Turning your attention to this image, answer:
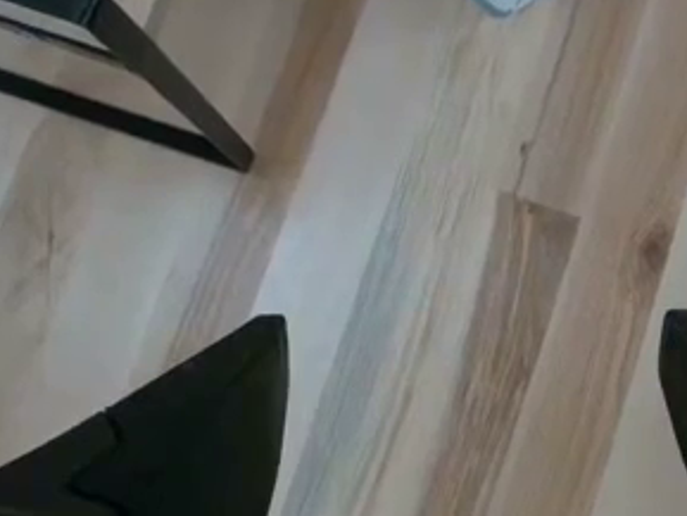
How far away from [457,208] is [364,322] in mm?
69

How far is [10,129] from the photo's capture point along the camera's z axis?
384mm

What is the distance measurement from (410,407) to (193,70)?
19.2 centimetres

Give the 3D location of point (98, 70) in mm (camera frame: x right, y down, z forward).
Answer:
(-120, -93, 383)

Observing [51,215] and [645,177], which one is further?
[51,215]

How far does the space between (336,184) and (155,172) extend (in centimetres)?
8.7

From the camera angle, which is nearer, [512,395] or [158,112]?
[512,395]

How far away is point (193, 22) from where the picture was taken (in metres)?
0.38

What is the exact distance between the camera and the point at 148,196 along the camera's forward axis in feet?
1.23

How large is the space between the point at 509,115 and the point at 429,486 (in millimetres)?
176

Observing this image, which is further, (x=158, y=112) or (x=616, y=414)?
(x=158, y=112)

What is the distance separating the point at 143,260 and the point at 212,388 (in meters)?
0.30

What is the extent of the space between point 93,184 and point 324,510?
187 mm

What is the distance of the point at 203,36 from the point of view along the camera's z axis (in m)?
0.38

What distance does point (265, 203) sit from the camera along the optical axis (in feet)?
1.21

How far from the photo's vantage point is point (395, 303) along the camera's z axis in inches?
14.15

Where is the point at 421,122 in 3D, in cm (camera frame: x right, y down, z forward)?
(3.8, -6.5, 36.6)

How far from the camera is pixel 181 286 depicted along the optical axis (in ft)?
1.21

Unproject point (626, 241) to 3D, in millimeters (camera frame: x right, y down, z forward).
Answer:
(132, -8, 352)

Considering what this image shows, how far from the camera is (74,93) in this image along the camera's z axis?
383 mm

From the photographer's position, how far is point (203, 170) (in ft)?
1.23
